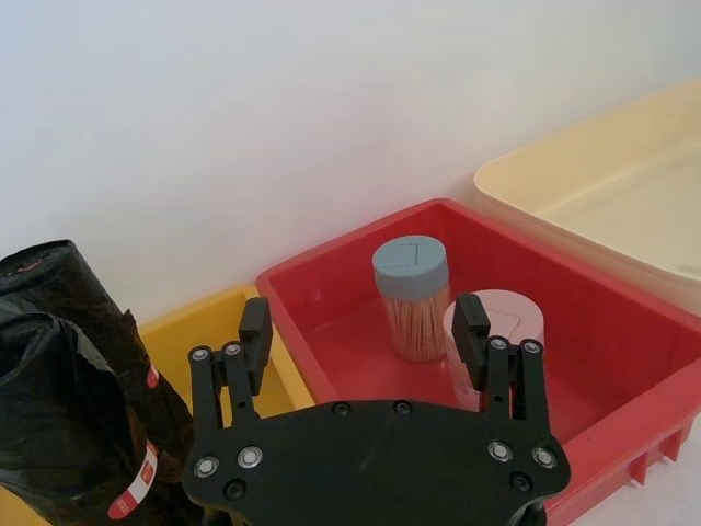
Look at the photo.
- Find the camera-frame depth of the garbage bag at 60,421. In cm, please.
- ~14.3 cm
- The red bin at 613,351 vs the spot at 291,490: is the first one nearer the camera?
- no
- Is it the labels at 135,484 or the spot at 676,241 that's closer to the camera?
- the labels at 135,484
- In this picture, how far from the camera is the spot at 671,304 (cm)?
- ~21.9 cm
